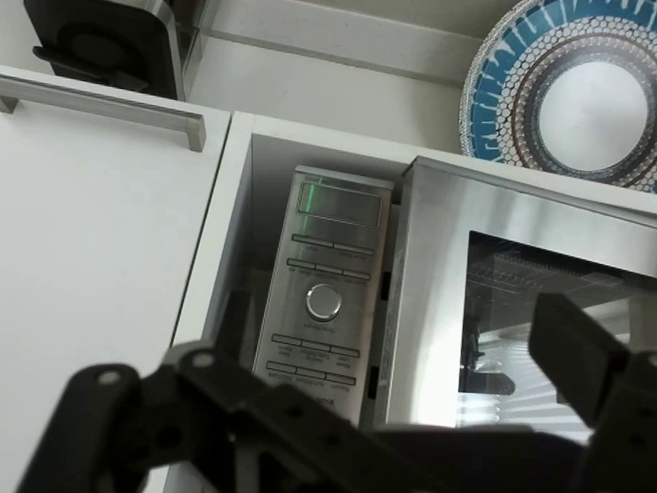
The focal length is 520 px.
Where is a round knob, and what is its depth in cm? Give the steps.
Location: (323, 303)
Edges: (309, 290), (336, 317)
Span in the image = sqrt((336 - 309)^2 + (317 - 290)^2) = 38 px
Real span: about 2.9 cm
Distance = focal length * real span / span in the image = 520 * 2.9 / 38 = 39.7 cm
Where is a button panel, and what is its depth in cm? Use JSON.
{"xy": [326, 233], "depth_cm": 41.7}
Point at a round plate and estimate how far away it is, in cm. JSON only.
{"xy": [598, 113], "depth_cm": 77.3}
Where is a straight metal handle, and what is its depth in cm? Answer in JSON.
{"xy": [96, 110], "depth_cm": 39.9}
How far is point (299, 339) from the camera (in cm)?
38.6
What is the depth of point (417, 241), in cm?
36.7
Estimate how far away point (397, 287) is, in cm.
36.3
